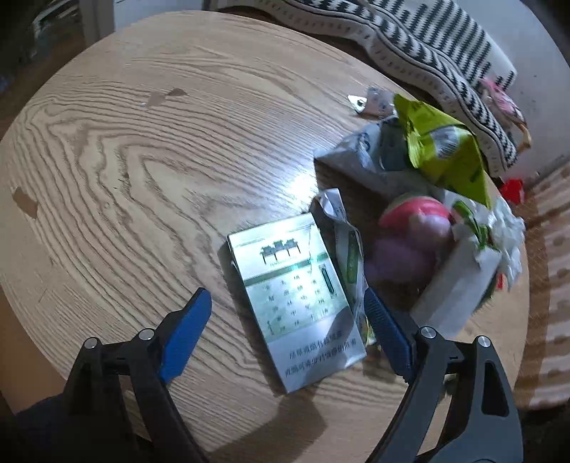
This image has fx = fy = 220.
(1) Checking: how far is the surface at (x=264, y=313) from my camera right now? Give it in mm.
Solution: 117
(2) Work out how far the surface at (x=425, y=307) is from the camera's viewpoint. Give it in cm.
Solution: 11.5
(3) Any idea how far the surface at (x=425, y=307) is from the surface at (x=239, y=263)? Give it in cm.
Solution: 12.1
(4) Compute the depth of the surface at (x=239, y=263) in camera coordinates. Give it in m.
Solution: 0.121
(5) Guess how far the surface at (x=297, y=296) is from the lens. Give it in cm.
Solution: 12.5
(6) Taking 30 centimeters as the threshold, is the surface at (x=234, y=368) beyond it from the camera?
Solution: no
